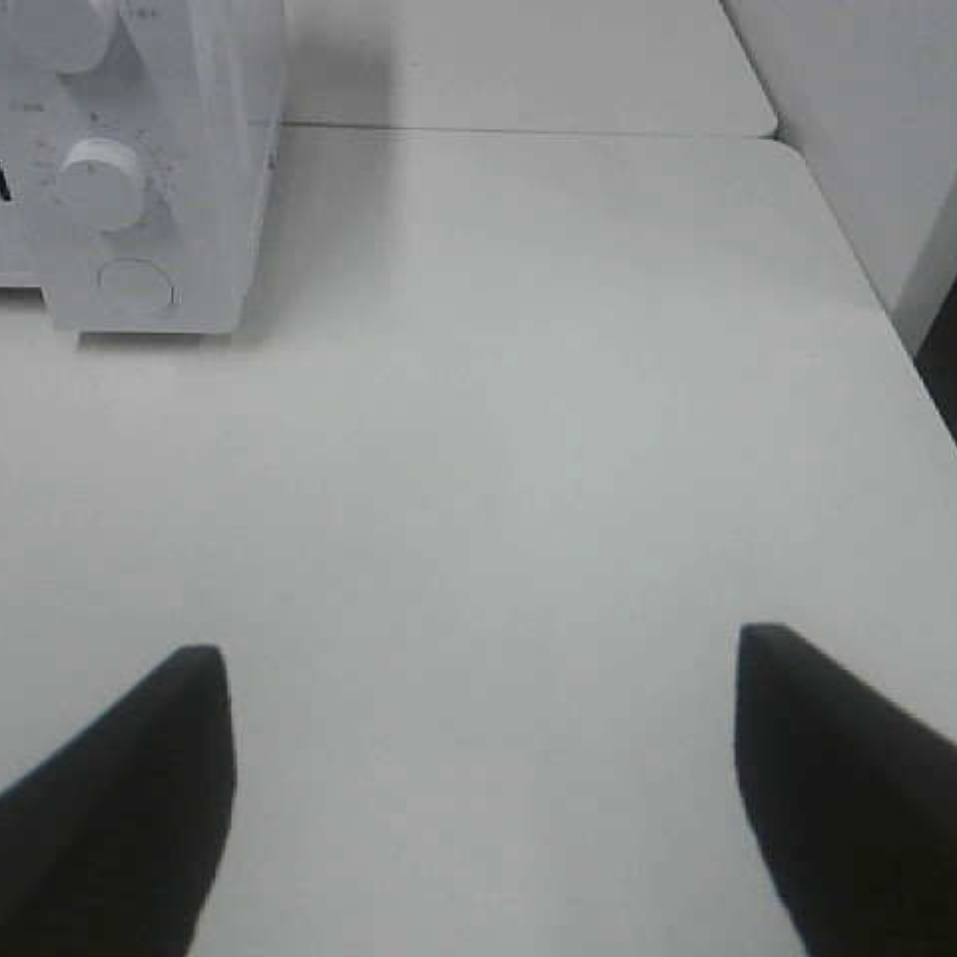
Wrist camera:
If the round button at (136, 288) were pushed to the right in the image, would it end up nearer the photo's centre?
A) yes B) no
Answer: A) yes
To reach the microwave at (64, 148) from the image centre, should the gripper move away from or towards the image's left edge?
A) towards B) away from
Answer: A) towards
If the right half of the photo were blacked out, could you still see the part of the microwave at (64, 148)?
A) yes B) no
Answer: A) yes
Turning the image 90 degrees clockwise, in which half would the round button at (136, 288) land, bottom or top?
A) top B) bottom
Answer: A) top
